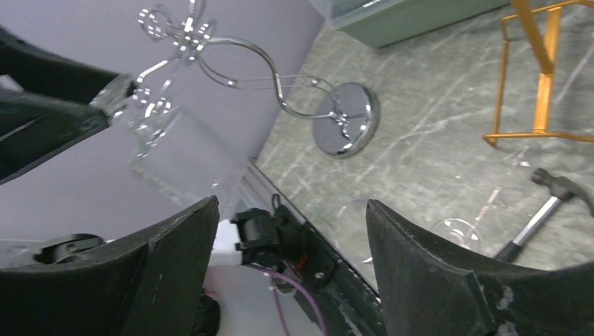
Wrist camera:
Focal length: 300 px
Estimate how far the hammer sits to the left or right of the gripper tips. Measure in centimetres. Roughly is fine. Tell me briefly.
Maybe 28 cm to the right.
Tool tip moves 8 cm along its heading. Still short of the hammer afterwards?
Yep
